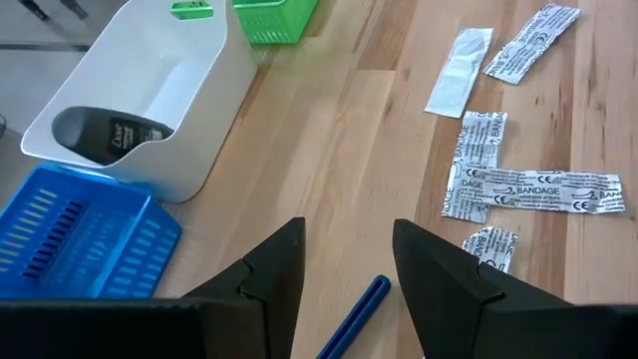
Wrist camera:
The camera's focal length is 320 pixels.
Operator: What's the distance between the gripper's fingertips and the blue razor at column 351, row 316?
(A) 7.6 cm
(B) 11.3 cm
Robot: B
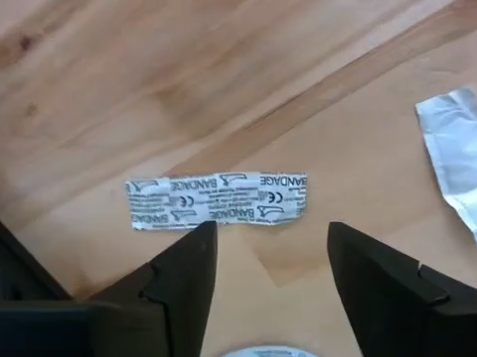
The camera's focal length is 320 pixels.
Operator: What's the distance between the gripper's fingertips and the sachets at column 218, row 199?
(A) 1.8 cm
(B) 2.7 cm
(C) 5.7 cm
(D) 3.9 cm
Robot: C
